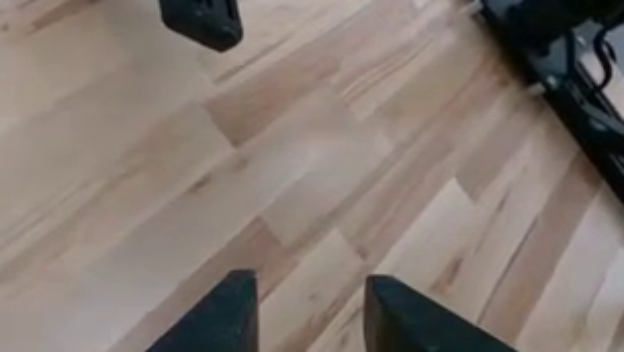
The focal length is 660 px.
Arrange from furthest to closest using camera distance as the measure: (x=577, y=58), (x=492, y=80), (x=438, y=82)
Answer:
1. (x=577, y=58)
2. (x=492, y=80)
3. (x=438, y=82)

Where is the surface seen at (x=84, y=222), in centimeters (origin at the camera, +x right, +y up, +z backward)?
(-13.4, -2.7, -37.9)

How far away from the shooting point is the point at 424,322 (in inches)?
3.36

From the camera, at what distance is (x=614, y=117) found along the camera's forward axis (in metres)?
0.789

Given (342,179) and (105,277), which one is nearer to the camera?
(105,277)

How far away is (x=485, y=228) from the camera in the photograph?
0.596m

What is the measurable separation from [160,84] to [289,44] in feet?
0.423

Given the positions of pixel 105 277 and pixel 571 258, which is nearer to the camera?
pixel 105 277

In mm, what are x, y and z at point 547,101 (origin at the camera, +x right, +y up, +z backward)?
(247, 79, -732)

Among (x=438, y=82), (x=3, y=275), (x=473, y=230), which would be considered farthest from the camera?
(x=438, y=82)

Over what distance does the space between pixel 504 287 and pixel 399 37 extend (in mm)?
240

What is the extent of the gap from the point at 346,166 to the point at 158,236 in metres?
0.175

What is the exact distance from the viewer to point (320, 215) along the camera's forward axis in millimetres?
488

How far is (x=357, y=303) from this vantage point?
479mm

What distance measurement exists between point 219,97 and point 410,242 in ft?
0.624

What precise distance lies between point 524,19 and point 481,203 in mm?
226

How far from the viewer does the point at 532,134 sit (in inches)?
27.34

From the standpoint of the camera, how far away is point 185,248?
41.2 cm

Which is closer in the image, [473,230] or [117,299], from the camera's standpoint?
[117,299]

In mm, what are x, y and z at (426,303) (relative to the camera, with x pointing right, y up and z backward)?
(15, -18, -92)

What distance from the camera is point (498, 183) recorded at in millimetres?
630

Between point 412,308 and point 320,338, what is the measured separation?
371 mm

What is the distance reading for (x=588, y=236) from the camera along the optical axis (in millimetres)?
685
